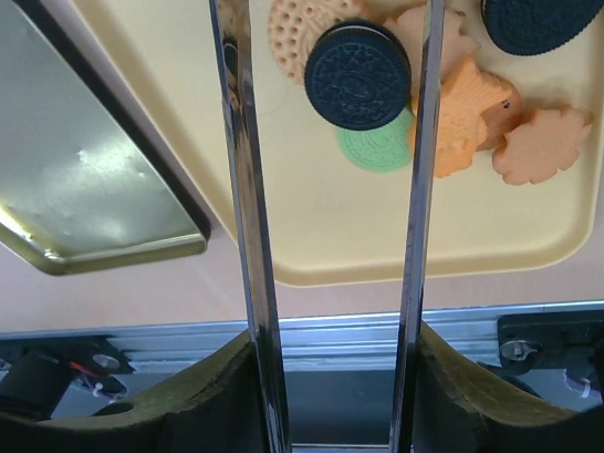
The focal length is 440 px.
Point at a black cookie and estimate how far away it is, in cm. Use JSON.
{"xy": [356, 74], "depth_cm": 18.2}
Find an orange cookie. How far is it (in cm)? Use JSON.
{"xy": [541, 148], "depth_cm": 20.6}
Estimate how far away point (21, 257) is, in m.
0.346
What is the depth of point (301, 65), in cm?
19.6
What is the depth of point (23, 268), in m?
0.380
